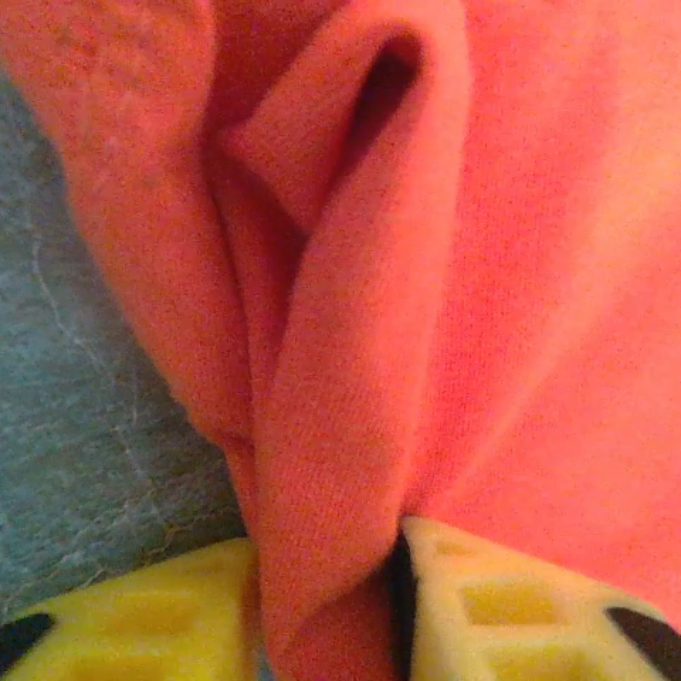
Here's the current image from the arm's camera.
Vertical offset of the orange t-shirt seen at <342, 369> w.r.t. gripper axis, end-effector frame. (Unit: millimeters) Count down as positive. -36
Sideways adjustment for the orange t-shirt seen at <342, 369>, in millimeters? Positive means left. -2
